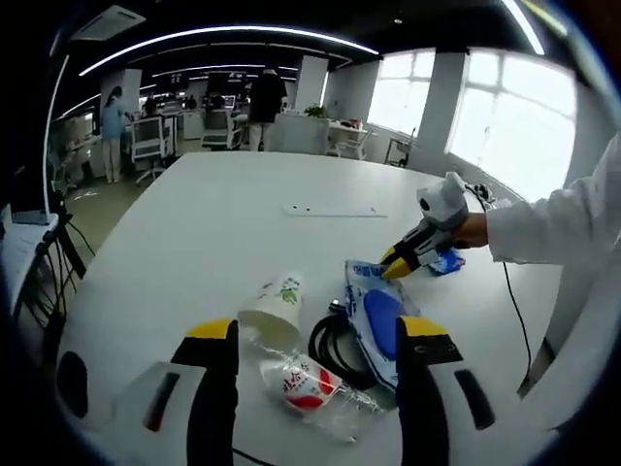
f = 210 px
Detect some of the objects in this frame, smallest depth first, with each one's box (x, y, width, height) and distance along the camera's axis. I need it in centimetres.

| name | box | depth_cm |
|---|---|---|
| white paper cup | [238, 273, 66, 77] | 19.8 |
| black coiled cable | [308, 304, 69, 86] | 22.1 |
| blue snack wrapper | [427, 248, 38, 29] | 41.8 |
| white plastic strip | [282, 203, 106, 14] | 50.3 |
| white office chair | [265, 114, 64, 41] | 148.7 |
| white office chair | [201, 110, 41, 40] | 219.8 |
| white office chair | [336, 129, 37, 31] | 259.7 |
| green potted plant | [305, 104, 23, 14] | 319.2 |

